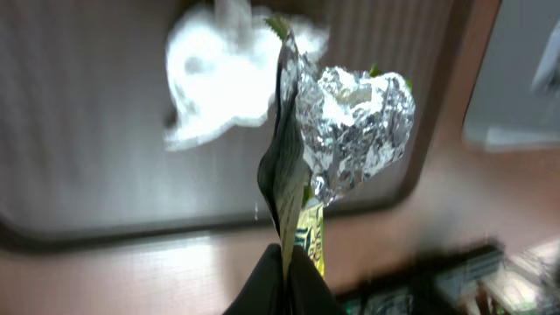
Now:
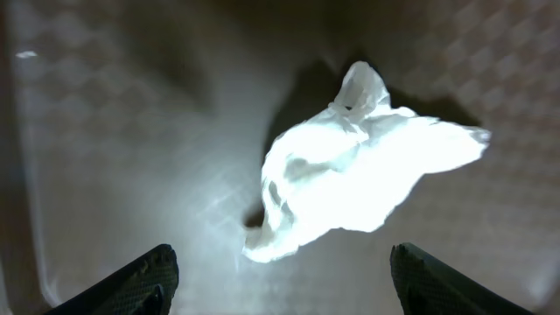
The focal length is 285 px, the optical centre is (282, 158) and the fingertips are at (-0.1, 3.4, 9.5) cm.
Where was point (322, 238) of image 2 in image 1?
[225, 134]
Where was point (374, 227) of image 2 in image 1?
[261, 120]
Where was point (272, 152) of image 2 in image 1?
[170, 55]
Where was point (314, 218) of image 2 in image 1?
[213, 108]
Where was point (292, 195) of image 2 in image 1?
[191, 87]
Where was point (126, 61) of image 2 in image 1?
out of view
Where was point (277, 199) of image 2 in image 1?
[182, 93]
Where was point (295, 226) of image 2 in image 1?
[200, 115]
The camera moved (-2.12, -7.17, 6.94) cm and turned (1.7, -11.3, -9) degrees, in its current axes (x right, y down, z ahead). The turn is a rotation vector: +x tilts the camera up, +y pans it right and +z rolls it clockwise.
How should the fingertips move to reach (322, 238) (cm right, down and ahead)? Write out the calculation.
Match in image 1: (225, 134)
Lens distortion: small
Without the rotation = (225, 134) rotated by (-1.7, 11.3, 9) degrees = (285, 139)
Shift in y = 139 - 238 = -99 px
Pixels from centre = 139 - 158 = -19 px
Depth = (focal length * move down - pixels from centre * move ahead) / shift = (285 * (-7.17) - (-19) * 6.94) / (-99) = (-2043.45 - (-131.86)) / (-99) = -1911.59 / (-99) = 19.3 cm
Right of the camera = (x - centre x) * depth / focal length = (322 - 282) * 19.3 / 285 = 2.7 cm
Down from the camera = (y - centre y) * depth / focal length = (238 - 158) * 19.3 / 285 = 5.4 cm
From the fingertips = (right, down, depth) - fingertips = (2.7, 5.4, 19.3) - (-0.1, 3.4, 9.5) = (2.8, 2.0, 9.8) cm
Would the fingertips close on that exact spot? no
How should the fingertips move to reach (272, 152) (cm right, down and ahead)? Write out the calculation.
Match in image 1: (170, 55)
Lens distortion: small
Without the rotation = (170, 55) rotated by (-1.7, 11.3, 9) degrees = (247, 58)
Shift in y = 58 - 152 = -94 px
Pixels from centre = 58 - 158 = -100 px
Depth = (focal length * move down - pixels from centre * move ahead) / shift = (285 * (-7.17) - (-100) * 6.94) / (-94) = (-2043.45 - (-694)) / (-94) = -1349.45 / (-94) = 14.4 cm
Right of the camera = (x - centre x) * depth / focal length = (272 - 282) * 14.4 / 285 = -0.5 cm
Down from the camera = (y - centre y) * depth / focal length = (152 - 158) * 14.4 / 285 = -0.3 cm
From the fingertips = (right, down, depth) - fingertips = (-0.5, -0.3, 14.4) - (-0.1, 3.4, 9.5) = (-0.4, -3.7, 4.9) cm
Would the fingertips close on that exact spot? no
